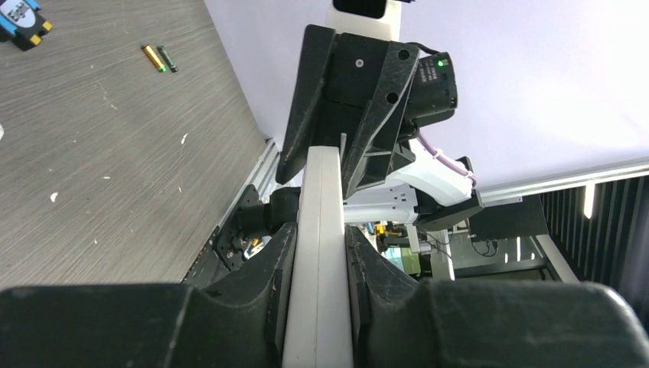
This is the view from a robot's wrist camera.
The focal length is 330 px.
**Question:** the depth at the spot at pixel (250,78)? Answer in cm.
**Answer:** 78.5 centimetres

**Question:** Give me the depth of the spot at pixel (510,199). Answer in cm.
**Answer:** 98.4 centimetres

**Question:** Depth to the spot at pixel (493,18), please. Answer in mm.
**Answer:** 678 millimetres

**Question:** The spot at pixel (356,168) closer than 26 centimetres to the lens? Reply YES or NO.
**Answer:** YES

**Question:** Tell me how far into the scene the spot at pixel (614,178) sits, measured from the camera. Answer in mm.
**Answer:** 835 millimetres

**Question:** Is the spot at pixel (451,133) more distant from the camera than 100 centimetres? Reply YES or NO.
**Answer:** NO

